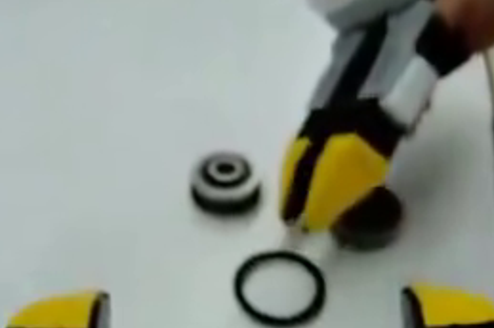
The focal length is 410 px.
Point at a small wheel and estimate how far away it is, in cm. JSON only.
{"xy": [226, 189], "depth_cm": 22.7}
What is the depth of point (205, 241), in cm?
21.7
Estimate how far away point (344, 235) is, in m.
0.210
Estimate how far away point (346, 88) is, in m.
0.235
